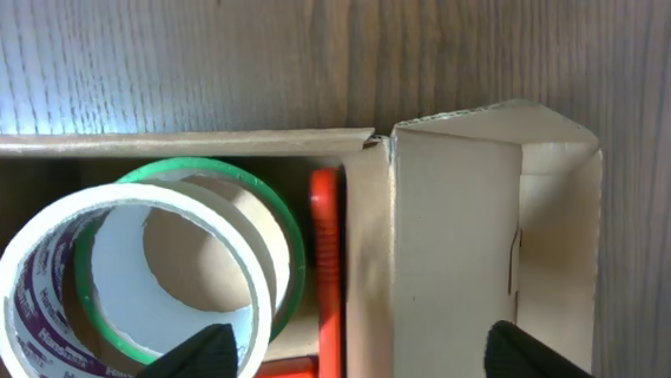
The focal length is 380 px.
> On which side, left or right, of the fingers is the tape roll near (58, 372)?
left
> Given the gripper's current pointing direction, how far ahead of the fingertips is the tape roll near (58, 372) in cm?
2.5 centimetres
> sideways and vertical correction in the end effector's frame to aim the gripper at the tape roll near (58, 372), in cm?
10.6 centimetres to the left, then 3.6 centimetres down
